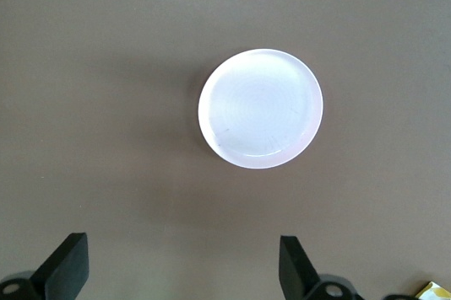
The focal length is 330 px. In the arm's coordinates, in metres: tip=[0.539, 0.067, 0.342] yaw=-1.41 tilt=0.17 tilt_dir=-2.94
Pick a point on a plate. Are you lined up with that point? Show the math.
Plate: at (261, 99)
Going straight down, the gripper lands at: (196, 99)
Error right in the picture ≈ 0.096 m
Error up in the picture ≈ -0.001 m
Picture right, in the arm's axes = (cos(yaw), sin(yaw)) = (cos(-1.41), sin(-1.41)) = (0.160, -0.987)
Picture up, in the arm's axes = (-sin(yaw), cos(yaw)) = (0.987, 0.160)
Move = error right × picture right + error up × picture up = 0.096 × (0.160, -0.987) + (-0.001) × (0.987, 0.160) = (0.014, -0.095) m
Goal = tip + move = (0.539, 0.067) + (0.014, -0.095) = (0.553, -0.028) m
Distance to move = √(0.014² + (-0.095)²) = 0.096 m
Lined up (within 0.02 m)? 0.096 ≥ 0.02, so no
